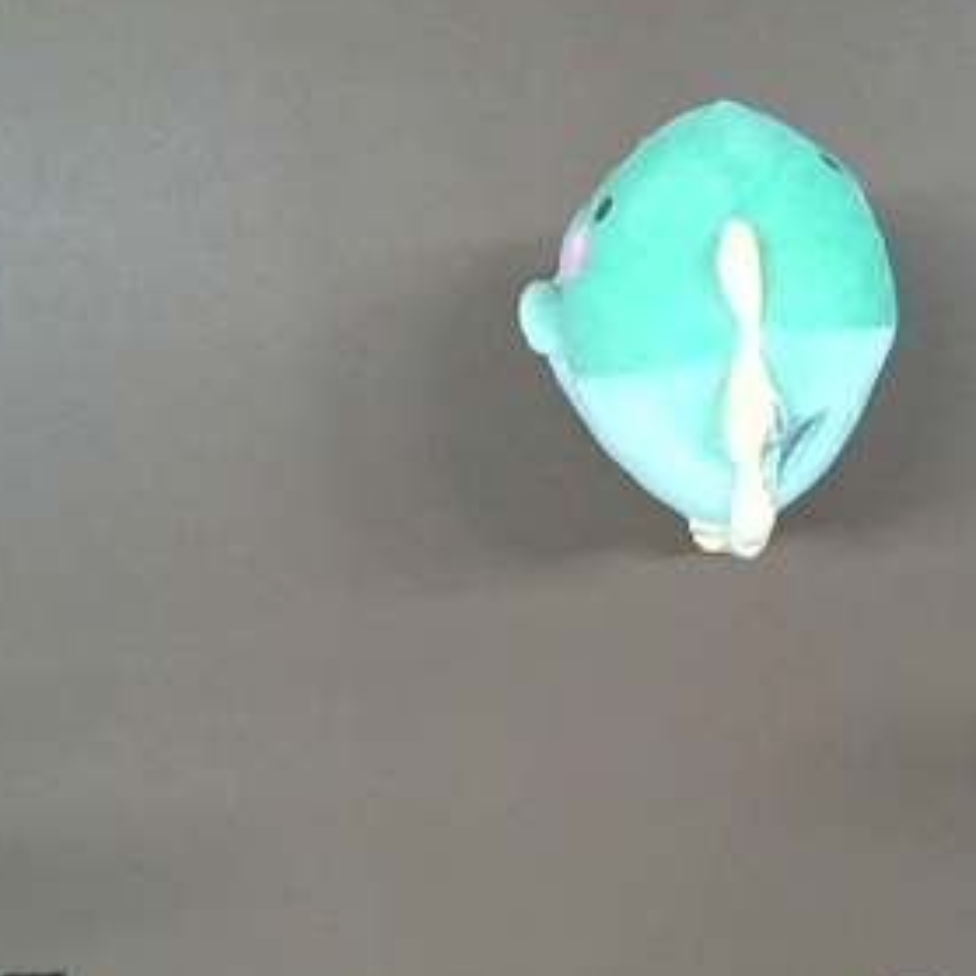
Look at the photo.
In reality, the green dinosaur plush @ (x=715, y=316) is 10.8 centimetres wide.
